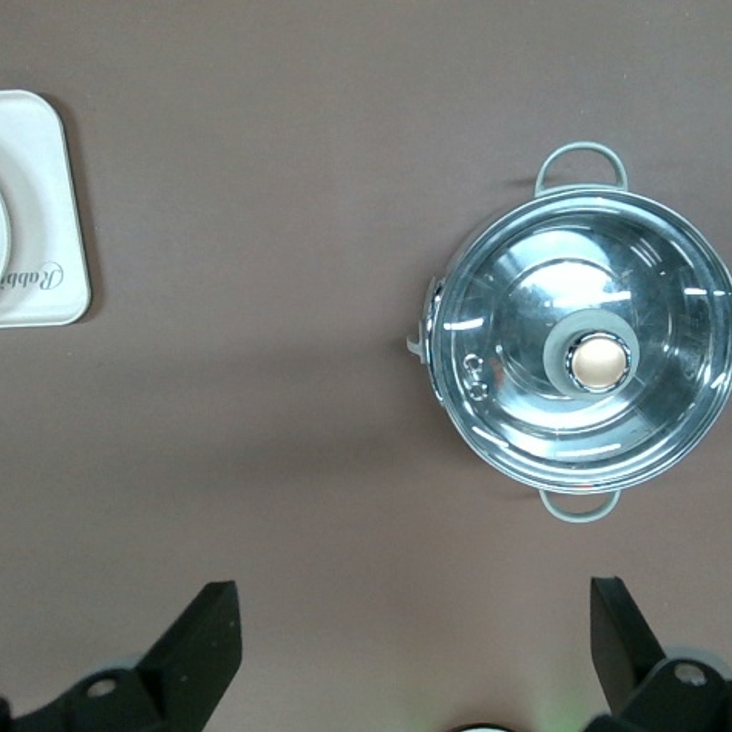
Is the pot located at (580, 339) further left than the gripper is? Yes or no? no
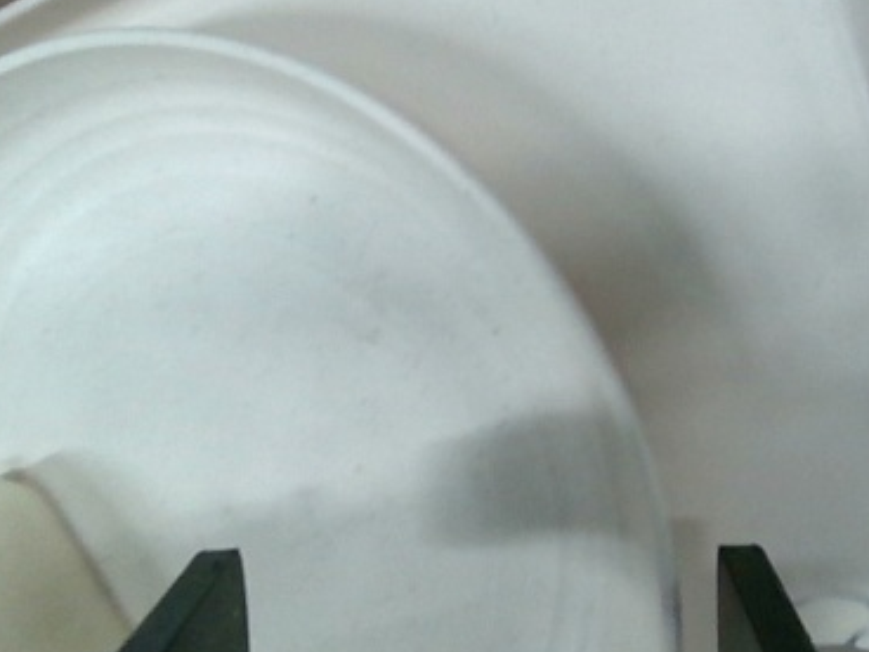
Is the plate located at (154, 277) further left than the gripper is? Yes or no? yes
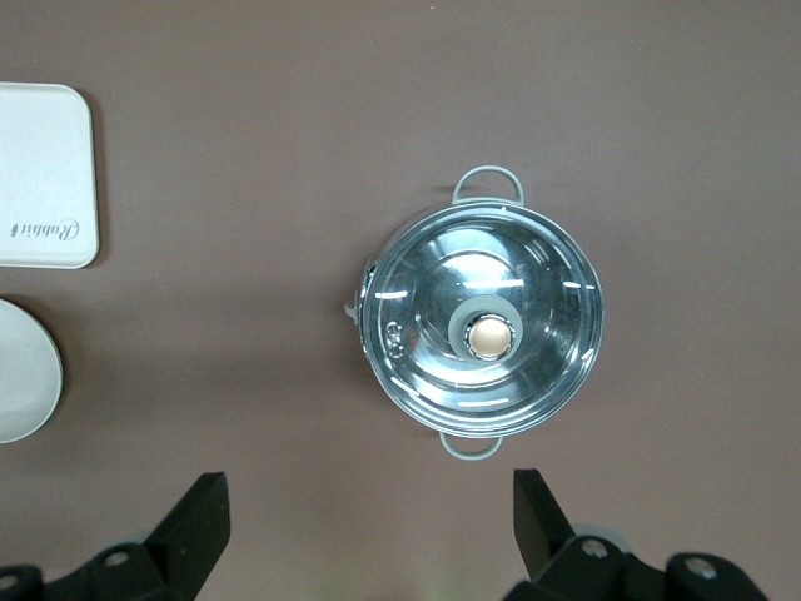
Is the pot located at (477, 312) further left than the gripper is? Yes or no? no
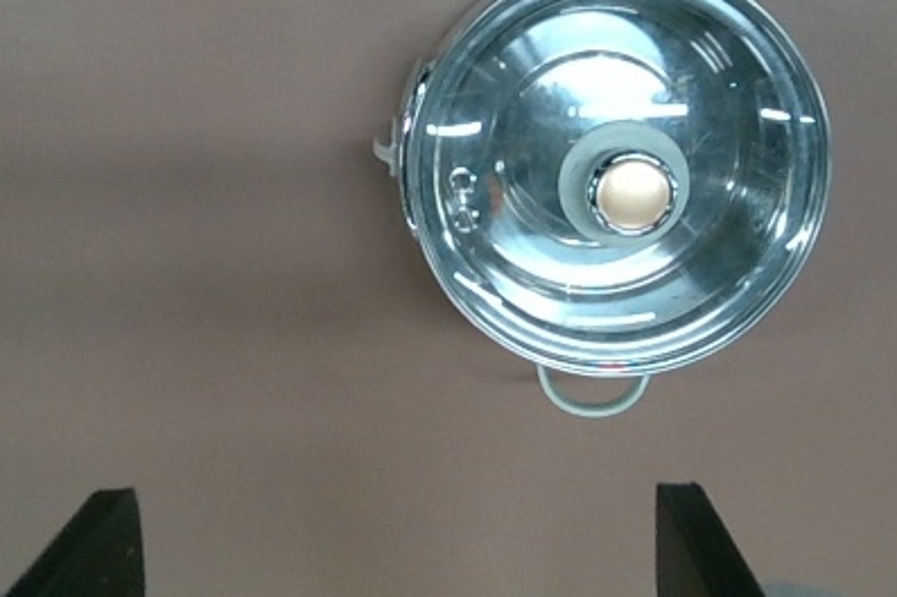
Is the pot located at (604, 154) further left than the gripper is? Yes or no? no
